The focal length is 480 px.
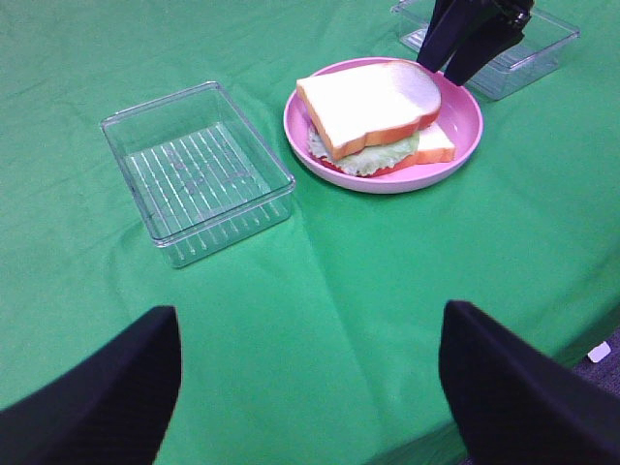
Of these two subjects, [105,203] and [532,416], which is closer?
[532,416]

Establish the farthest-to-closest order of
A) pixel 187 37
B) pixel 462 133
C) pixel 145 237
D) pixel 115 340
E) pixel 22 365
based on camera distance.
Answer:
pixel 187 37 > pixel 462 133 > pixel 145 237 > pixel 22 365 > pixel 115 340

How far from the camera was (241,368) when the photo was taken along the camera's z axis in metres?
0.37

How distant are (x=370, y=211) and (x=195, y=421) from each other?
239 millimetres

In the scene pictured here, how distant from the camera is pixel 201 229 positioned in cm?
40.4

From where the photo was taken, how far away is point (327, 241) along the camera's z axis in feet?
1.45

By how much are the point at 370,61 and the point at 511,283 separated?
0.31 meters

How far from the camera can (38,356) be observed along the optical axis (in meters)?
0.38

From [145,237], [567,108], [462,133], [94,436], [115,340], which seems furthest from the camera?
[567,108]

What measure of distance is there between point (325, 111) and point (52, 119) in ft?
1.10

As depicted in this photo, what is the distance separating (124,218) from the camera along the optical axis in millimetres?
470

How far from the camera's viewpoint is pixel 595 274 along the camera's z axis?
41.6cm

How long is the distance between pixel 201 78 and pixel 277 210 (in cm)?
27.1

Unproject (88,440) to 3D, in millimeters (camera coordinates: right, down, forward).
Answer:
(-33, 35, 73)

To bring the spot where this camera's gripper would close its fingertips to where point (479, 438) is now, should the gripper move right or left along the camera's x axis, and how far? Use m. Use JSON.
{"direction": "right", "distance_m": 0.035}

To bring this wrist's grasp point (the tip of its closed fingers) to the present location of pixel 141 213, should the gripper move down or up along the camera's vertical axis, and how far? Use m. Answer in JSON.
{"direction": "up", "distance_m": 0.030}

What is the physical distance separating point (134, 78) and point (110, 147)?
19.2 centimetres

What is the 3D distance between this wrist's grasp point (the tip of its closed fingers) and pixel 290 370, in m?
0.26

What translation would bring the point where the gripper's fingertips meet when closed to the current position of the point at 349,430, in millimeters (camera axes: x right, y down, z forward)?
(29, 121, 215)

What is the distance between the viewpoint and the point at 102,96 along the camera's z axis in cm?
60.4

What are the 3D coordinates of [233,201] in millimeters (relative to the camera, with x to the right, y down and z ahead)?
(-74, -10, 479)

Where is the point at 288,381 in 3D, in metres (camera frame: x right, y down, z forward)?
(-0.015, 0.127, 0.360)

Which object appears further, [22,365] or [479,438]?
[22,365]

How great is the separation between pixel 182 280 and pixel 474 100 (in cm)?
35.6

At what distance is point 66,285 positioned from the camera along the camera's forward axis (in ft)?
1.39

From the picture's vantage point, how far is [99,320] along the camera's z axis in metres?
0.40

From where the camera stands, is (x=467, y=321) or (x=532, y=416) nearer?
(x=532, y=416)
